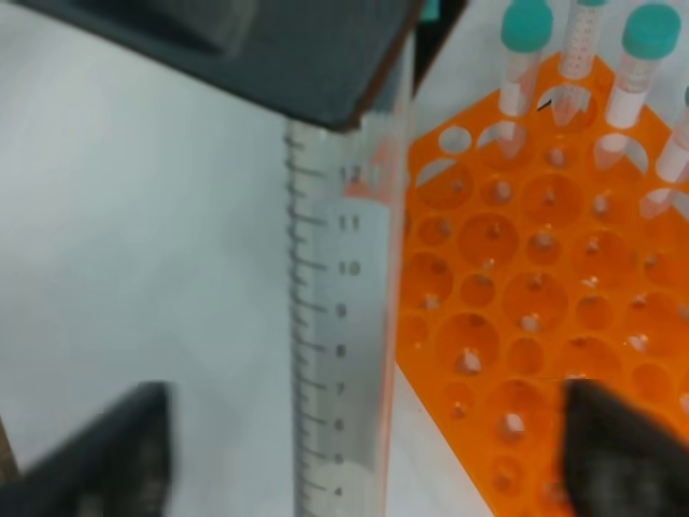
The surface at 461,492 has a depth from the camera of 0.312 m.
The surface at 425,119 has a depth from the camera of 0.336 m.
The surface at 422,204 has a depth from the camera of 0.293 m.
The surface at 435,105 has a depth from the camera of 0.336 m.
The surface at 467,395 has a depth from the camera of 0.282 m.
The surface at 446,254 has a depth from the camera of 0.282 m.
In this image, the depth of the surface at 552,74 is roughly 0.296 m.
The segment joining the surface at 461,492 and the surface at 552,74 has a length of 0.197 m.
